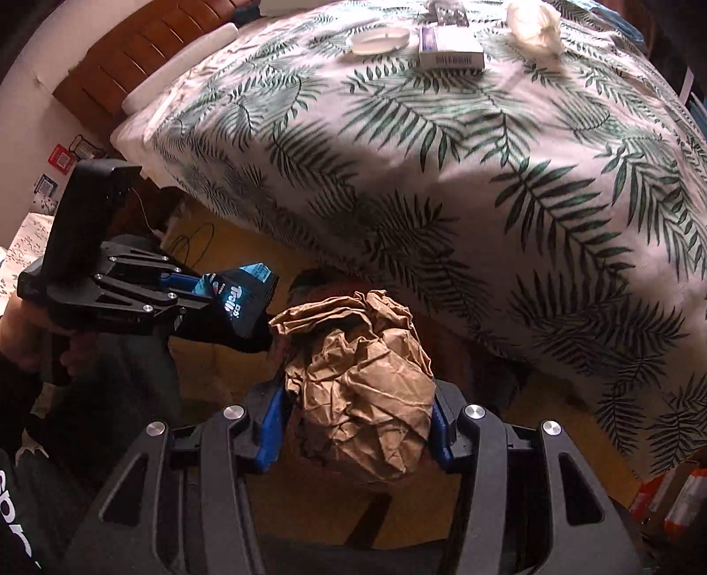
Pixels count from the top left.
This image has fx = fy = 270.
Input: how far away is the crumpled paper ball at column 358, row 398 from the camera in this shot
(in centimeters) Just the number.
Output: 7.6
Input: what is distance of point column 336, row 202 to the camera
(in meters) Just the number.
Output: 0.231
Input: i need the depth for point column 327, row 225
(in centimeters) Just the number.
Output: 28.4
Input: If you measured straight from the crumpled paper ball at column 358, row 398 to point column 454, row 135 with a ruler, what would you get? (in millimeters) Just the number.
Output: 177
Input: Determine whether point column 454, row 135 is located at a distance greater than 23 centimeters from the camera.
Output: No
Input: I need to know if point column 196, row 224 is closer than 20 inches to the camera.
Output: No
